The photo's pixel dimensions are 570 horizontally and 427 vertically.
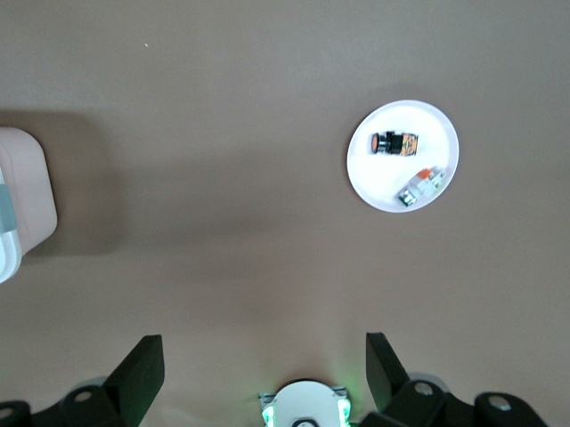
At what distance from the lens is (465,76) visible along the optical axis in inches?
21.43

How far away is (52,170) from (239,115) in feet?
1.12

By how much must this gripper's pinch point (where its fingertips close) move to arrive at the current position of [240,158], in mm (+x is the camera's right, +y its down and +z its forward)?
(-67, -155, 422)

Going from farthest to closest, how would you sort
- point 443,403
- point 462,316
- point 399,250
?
point 462,316 → point 399,250 → point 443,403

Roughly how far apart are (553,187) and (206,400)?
80.3 cm

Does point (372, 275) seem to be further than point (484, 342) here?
No

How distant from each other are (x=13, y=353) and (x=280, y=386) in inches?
22.02

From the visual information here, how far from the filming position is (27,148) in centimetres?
53.5

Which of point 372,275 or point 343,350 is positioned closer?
point 372,275

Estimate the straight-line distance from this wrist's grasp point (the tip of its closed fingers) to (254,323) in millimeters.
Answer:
548

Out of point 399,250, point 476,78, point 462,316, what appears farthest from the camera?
point 462,316

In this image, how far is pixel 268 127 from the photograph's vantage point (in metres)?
0.57

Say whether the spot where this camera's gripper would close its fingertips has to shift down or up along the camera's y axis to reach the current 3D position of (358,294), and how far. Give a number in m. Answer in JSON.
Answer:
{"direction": "down", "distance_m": 0.095}

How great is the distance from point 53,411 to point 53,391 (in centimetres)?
84.1

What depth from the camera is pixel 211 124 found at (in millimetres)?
568

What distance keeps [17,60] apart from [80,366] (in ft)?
1.95

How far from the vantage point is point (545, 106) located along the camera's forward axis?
1.826 feet

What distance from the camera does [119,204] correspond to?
0.61 metres

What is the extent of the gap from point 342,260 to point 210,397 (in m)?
0.42

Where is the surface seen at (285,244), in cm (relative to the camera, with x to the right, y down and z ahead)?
(-0.3, 5.4, 63.3)

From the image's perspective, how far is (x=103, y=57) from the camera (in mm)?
537

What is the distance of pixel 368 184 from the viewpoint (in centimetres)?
59.4

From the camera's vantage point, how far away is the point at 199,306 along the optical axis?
2.211 feet

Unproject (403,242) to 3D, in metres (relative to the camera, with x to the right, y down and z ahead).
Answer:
(0.214, 0.051, 0.631)

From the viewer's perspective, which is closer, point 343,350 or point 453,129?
point 453,129

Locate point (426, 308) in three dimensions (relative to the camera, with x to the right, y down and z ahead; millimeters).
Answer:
(273, 184, 673)

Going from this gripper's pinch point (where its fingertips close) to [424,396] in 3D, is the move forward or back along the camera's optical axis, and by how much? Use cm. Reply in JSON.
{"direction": "back", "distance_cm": 6.4}
